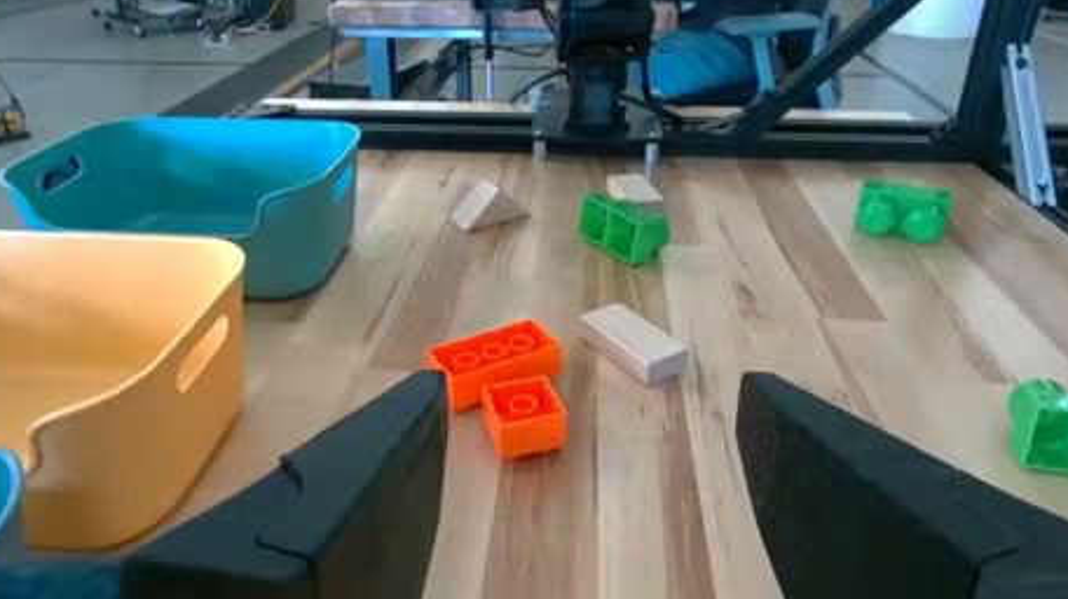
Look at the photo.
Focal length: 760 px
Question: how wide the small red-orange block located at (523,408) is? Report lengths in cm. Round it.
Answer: About 4 centimeters.

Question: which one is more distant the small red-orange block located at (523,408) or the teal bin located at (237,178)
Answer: The teal bin.

